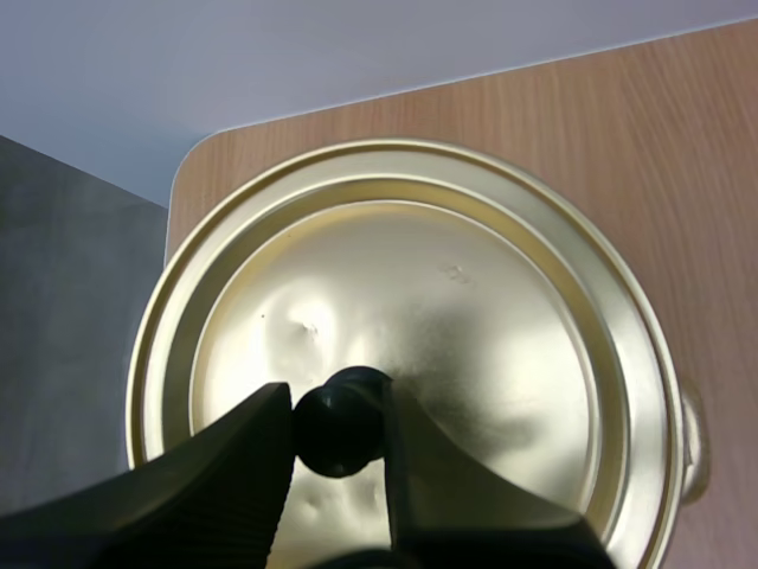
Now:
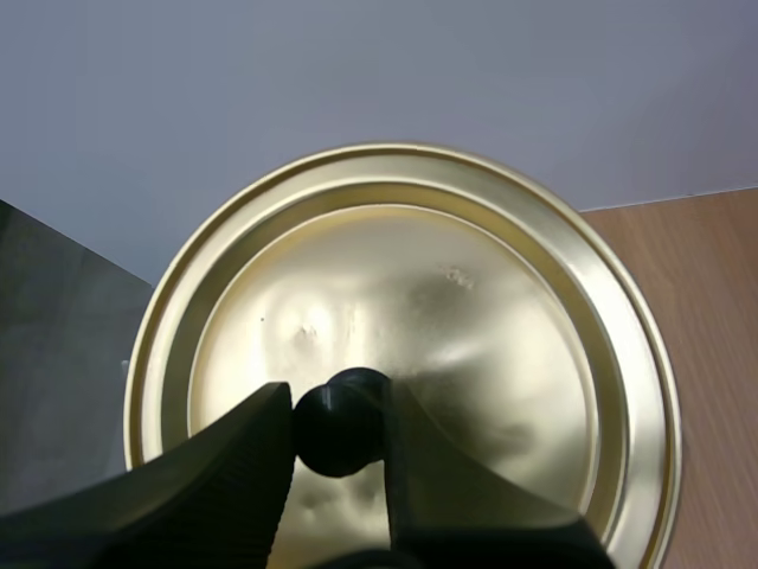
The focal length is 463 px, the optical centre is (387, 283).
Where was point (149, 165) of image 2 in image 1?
out of view
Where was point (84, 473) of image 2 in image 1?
[104, 377]
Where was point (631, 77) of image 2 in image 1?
out of view
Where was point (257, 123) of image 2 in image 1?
out of view
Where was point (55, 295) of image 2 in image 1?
[46, 195]
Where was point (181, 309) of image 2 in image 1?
moved
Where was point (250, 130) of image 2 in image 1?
out of view
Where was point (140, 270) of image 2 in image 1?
[63, 156]
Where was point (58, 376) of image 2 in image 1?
[64, 281]
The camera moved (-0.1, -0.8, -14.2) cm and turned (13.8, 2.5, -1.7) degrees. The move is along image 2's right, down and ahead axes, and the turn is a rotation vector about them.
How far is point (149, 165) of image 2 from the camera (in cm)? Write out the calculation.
Match in image 1: out of view, so can't triangulate
Depth by eye ≈ 35.7 cm
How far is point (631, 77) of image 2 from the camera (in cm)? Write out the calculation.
Match in image 1: out of view, so can't triangulate
Depth by eye ≈ 29.8 cm
